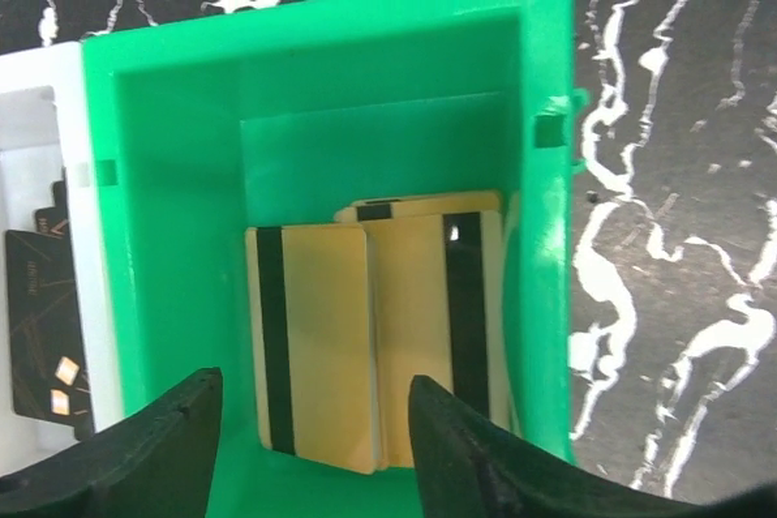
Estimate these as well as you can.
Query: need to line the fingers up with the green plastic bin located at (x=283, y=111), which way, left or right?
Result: Left
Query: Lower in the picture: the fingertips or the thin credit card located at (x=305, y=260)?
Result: The fingertips
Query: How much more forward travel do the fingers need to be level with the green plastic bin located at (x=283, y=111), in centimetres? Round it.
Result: About 11 centimetres
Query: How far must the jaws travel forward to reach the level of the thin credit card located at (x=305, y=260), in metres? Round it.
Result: About 0.06 metres
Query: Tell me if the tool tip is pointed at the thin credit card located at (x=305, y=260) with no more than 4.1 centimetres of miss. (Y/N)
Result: Y
